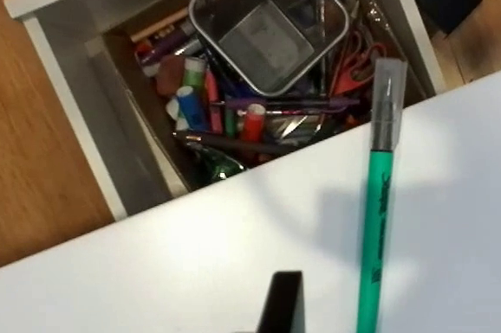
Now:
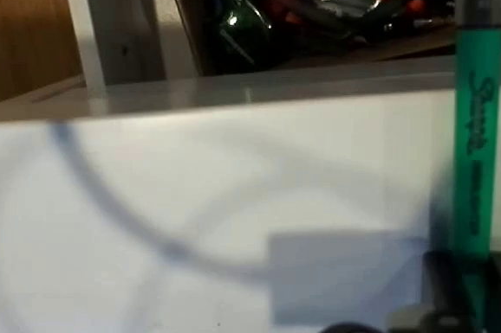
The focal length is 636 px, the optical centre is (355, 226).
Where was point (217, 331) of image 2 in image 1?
[214, 324]
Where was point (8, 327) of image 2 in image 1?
out of view
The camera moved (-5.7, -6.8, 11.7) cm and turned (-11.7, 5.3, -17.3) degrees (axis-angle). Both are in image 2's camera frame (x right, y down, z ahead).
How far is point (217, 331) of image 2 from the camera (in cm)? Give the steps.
In image 1: (214, 324)
Lens distortion: small
Without the rotation = (214, 324) rotated by (11.7, -5.3, 17.3) degrees = (148, 140)
Shift in y = 140 - 331 = -191 px
Pixels from centre = 140 - 226 = -86 px
Depth = (focal length * move down - pixels from centre * move ahead) / shift = (636 * (-6.8) - (-86) * 11.7) / (-191) = (-4324.8 - (-1006.2)) / (-191) = -3318.6 / (-191) = 17.4 cm
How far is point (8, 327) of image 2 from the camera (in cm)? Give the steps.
In image 1: out of view, so can't triangulate
Depth by eye ≈ 16.9 cm
